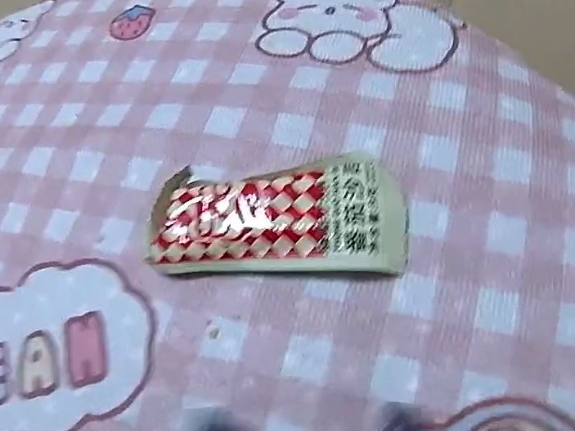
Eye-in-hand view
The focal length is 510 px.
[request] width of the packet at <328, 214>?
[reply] Approx. 3.0 cm.
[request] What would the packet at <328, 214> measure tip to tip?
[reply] Approx. 7.4 cm.
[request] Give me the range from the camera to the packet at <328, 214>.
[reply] Approx. 13.8 cm.
